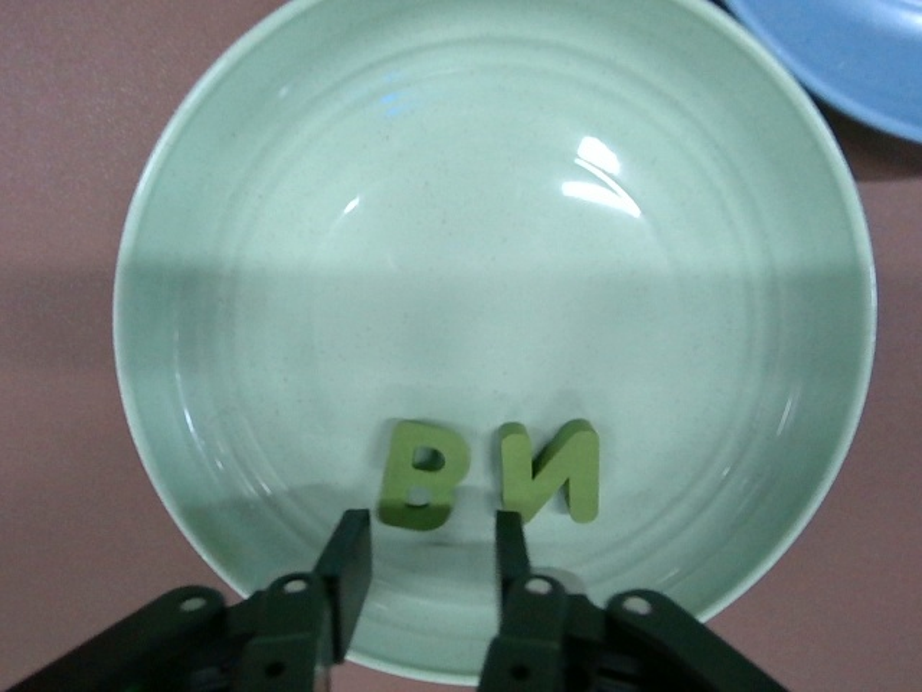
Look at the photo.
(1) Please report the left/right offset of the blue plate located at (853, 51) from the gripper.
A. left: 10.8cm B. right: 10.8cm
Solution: B
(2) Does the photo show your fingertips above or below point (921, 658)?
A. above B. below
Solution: A
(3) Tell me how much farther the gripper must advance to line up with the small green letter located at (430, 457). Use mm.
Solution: 12mm
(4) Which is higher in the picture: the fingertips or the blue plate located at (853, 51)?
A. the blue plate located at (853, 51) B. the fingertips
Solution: A
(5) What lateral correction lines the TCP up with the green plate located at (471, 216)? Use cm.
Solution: right: 1.2cm
